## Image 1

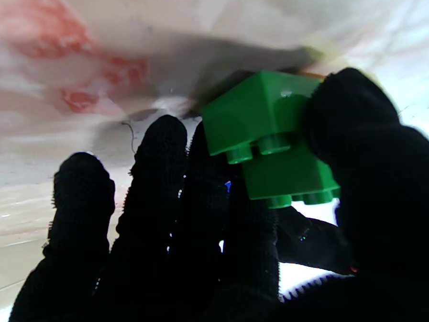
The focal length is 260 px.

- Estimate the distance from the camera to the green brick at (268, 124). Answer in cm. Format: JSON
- {"estimate_cm": 8.0}
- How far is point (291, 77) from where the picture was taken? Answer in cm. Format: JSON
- {"estimate_cm": 8.6}
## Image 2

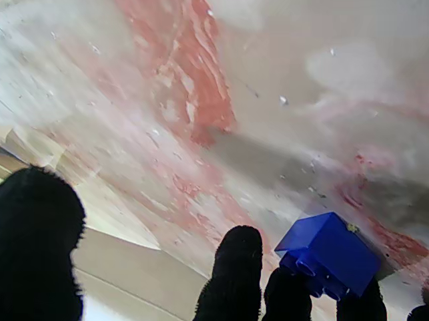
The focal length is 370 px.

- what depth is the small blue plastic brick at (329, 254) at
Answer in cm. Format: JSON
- {"estimate_cm": 12.9}
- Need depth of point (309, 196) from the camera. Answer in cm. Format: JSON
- {"estimate_cm": 14.6}
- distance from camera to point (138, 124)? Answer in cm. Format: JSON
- {"estimate_cm": 21.4}
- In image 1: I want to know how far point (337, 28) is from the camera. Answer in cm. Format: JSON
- {"estimate_cm": 8.0}
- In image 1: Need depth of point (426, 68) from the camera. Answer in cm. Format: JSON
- {"estimate_cm": 13.2}
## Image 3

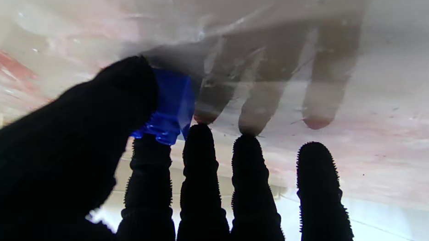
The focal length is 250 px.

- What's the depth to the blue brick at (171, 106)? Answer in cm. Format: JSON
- {"estimate_cm": 10.9}
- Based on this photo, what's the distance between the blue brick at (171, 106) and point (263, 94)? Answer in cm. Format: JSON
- {"estimate_cm": 4.0}
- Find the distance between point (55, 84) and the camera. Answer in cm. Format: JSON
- {"estimate_cm": 14.5}
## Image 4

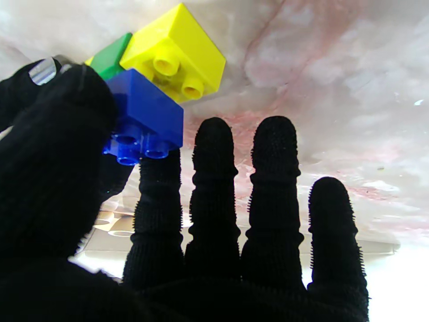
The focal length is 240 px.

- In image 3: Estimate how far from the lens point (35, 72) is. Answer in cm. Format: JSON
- {"estimate_cm": 13.4}
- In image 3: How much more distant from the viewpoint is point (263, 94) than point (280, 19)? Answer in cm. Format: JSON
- {"estimate_cm": 4.1}
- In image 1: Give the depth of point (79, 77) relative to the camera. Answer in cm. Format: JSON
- {"estimate_cm": 6.4}
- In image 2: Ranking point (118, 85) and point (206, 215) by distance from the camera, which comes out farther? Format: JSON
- {"estimate": "point (206, 215)"}
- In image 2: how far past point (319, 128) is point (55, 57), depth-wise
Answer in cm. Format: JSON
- {"estimate_cm": 10.9}
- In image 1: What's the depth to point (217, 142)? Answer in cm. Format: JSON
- {"estimate_cm": 9.6}
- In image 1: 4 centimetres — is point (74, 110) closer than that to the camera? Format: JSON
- {"estimate": false}
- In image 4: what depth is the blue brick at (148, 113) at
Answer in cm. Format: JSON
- {"estimate_cm": 9.8}
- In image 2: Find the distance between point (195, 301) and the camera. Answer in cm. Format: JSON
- {"estimate_cm": 38.9}
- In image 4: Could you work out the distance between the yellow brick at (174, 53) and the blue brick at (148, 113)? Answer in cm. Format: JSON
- {"estimate_cm": 2.5}
